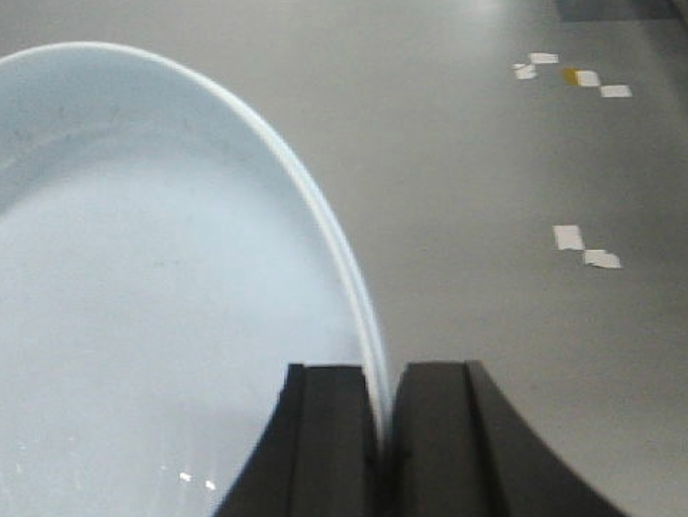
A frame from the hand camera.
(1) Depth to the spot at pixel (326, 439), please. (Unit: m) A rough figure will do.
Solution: 0.1m
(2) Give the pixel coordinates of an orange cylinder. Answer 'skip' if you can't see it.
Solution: skip
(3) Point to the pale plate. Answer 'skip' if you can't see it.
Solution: (112, 333)
